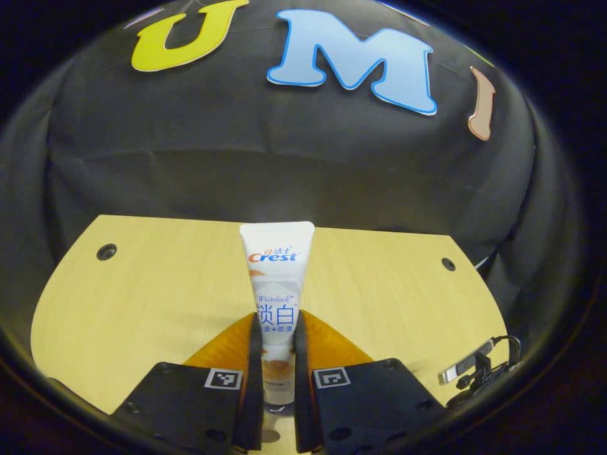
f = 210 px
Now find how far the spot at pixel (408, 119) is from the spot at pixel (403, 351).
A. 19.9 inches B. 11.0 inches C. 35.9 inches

A. 19.9 inches

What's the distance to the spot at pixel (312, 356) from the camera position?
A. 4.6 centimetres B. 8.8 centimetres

B. 8.8 centimetres

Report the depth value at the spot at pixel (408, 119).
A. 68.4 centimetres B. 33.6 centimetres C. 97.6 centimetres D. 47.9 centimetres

B. 33.6 centimetres

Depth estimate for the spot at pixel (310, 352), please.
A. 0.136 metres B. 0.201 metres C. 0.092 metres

C. 0.092 metres

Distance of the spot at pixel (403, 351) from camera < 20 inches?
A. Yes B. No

A. Yes

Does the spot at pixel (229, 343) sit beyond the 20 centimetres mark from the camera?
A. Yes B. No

B. No

